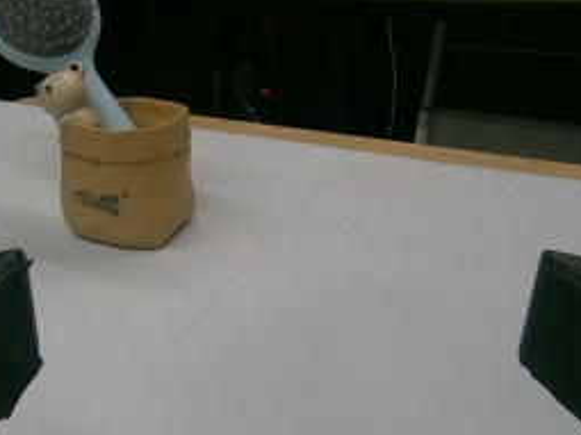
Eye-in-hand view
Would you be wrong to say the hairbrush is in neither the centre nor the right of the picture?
no

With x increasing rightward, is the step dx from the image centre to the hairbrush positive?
no

